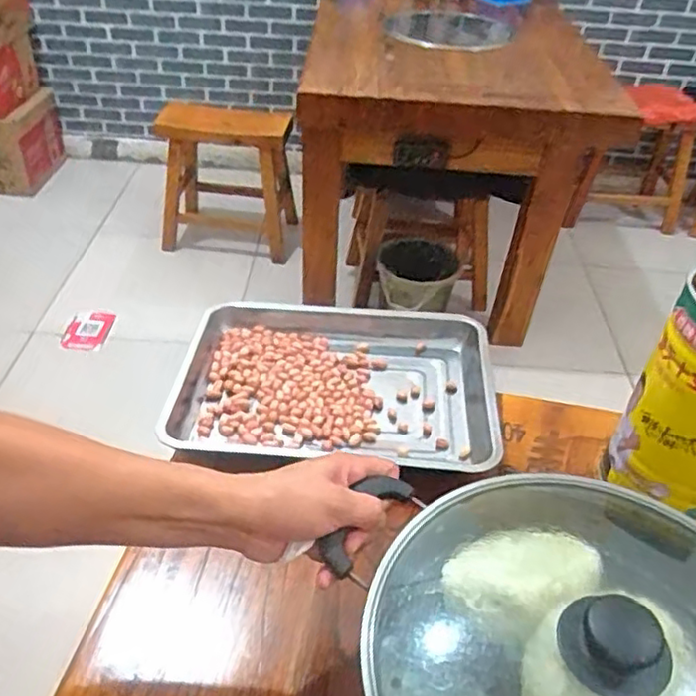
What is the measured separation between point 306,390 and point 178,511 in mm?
354

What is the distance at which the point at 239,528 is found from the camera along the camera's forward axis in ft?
1.352

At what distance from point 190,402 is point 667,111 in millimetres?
2495

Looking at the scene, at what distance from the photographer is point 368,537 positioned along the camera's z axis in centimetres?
43.5

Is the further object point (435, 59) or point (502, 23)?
point (502, 23)

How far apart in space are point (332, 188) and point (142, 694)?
1.521m

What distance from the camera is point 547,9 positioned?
8.201 feet

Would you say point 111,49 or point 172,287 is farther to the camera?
point 111,49

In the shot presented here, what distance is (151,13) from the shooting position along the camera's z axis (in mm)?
2443

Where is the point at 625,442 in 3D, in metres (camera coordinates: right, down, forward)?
(0.265, 0.092, 0.623)

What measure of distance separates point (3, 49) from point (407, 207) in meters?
1.462

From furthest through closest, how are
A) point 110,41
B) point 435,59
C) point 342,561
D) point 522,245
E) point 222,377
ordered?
1. point 110,41
2. point 522,245
3. point 435,59
4. point 222,377
5. point 342,561

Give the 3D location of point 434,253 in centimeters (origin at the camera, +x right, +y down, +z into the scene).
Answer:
(25.5, -28.0, 197.8)

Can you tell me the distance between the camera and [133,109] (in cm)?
269.7

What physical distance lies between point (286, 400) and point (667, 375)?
38.6 cm

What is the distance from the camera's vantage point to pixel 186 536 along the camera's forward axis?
416 millimetres

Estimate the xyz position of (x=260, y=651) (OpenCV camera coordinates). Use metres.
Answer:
(-0.072, 0.247, 0.513)

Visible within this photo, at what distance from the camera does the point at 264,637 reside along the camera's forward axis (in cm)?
52.1

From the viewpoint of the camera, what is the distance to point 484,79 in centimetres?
160.0

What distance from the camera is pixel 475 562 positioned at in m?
0.428

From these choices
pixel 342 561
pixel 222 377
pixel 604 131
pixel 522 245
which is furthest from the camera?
pixel 522 245

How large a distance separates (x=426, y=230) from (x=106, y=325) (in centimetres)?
111.9

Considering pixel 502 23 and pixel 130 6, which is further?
pixel 130 6
